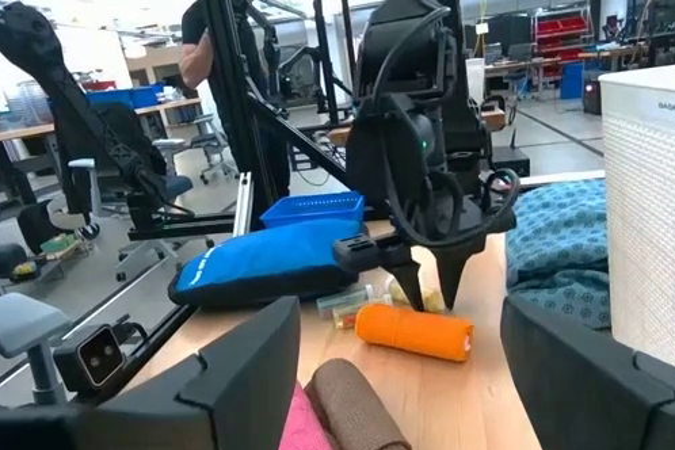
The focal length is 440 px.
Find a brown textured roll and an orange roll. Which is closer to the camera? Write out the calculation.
Brown textured roll: at (354, 415), depth ≈ 29.2 cm
Orange roll: at (431, 334), depth ≈ 38.1 cm
Depths: 29.2 < 38.1
Closer to the camera: brown textured roll
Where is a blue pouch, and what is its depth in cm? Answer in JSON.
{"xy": [273, 263], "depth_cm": 50.7}
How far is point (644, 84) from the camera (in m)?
0.247
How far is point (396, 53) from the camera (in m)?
0.358
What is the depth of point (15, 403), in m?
1.812
